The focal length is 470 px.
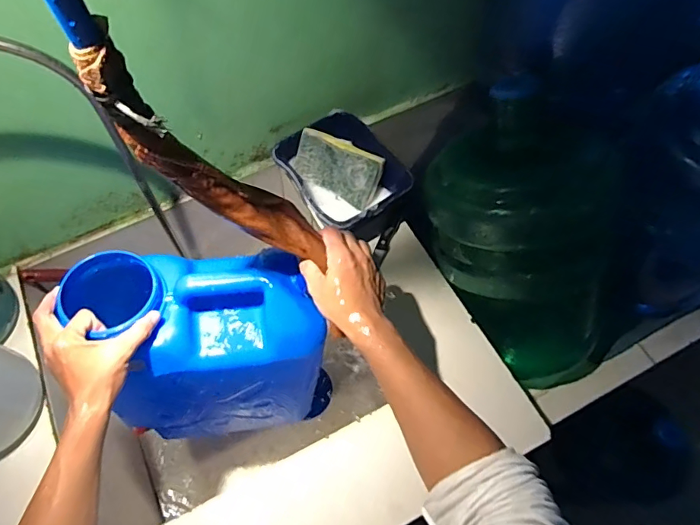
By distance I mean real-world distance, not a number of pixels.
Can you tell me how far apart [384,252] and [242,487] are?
41.4 cm

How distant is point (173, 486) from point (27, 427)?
0.422 metres

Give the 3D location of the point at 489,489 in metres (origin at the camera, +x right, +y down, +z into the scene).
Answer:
(0.110, 0.181, 0.388)

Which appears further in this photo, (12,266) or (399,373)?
(12,266)

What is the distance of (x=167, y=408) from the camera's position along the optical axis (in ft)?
2.159

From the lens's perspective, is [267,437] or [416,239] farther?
[267,437]

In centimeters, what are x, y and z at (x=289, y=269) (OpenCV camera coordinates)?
(-7.4, 0.9, 56.4)

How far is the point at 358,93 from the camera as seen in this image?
0.865m

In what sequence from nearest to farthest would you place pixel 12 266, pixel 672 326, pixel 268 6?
pixel 268 6 → pixel 12 266 → pixel 672 326

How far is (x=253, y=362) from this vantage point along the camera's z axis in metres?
0.590

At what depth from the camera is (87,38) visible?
288mm

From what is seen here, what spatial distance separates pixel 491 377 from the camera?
0.735 meters

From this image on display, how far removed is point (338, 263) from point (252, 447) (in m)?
0.654

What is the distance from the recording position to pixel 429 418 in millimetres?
449

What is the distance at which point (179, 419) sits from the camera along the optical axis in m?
0.716

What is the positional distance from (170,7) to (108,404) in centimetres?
47.6

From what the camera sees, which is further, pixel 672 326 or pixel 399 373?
pixel 672 326

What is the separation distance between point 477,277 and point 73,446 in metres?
0.559

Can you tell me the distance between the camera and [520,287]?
70.5cm

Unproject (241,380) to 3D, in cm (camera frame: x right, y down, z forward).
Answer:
(-14.5, 15.6, 61.5)

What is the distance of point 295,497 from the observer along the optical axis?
0.625 meters

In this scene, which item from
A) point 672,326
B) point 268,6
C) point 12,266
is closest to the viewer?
point 268,6

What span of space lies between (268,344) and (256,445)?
1.689 feet
